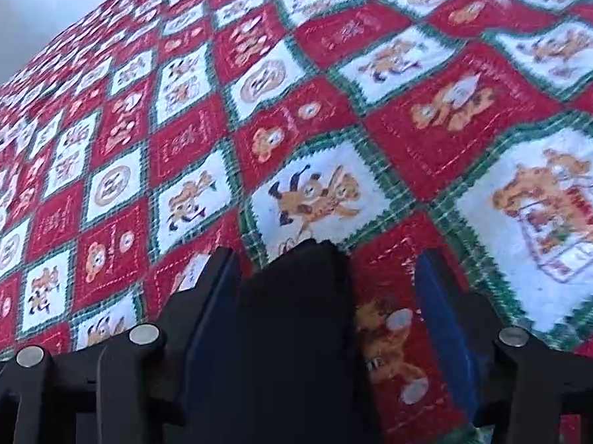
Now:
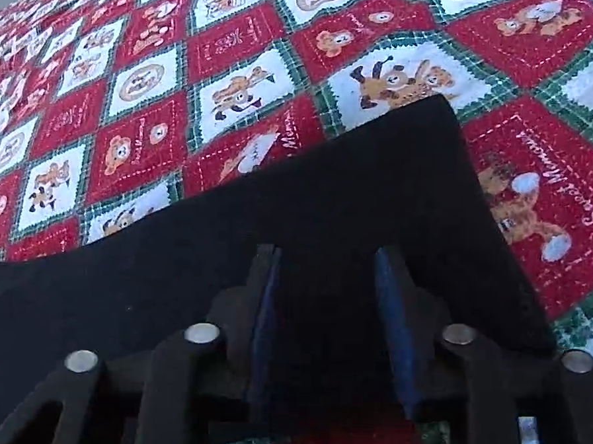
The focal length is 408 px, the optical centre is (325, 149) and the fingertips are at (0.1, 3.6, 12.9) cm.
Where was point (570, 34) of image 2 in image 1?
[477, 127]
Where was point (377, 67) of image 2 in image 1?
[295, 179]
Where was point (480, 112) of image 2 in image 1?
[375, 233]
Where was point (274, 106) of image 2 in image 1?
[213, 218]
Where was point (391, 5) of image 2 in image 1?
[321, 93]
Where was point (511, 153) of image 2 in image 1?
[393, 284]
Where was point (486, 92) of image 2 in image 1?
[385, 208]
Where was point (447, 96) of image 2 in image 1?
[350, 213]
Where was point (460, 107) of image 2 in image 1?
[359, 227]
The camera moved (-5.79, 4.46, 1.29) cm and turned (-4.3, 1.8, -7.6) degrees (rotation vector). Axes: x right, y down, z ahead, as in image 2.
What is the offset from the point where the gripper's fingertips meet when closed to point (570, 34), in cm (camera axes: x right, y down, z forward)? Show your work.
Match in image 1: (477, 127)
Lens distortion: too large to triangulate
Depth ≈ 18.1 cm
Right of the camera ≈ 13.0 cm
Down from the camera ≈ -6.1 cm
From the fingertips = (right, down, depth) − fingertips = (13.0, -6.1, 18.1) − (0.1, 3.6, 12.9) = (12.9, -9.7, 5.2) cm
Is that point where the fingertips would close? no
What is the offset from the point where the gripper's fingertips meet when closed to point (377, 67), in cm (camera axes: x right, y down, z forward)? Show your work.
Match in image 1: (295, 179)
Lens distortion: small
Without the rotation = (295, 179) rotated by (4.3, -1.8, 7.6) degrees = (281, 143)
Shift in x = 281 − 377 = -96 px
Pixels from centre = 281 − 325 = -44 px
Depth = (focal length × move right − pixels from centre × move ahead) / shift = (408 × (-5.79) − (-44) × 1.29) / (-96) = (-2362.32 − (-56.76)) / (-96) = -2305.56 / (-96) = 24.0 cm
Right of the camera ≈ 3.2 cm
Down from the camera ≈ -4.9 cm
From the fingertips = (right, down, depth) − fingertips = (3.2, -4.9, 24.0) − (0.1, 3.6, 12.9) = (3.1, -8.5, 11.1) cm
Is that point where the fingertips would close? no
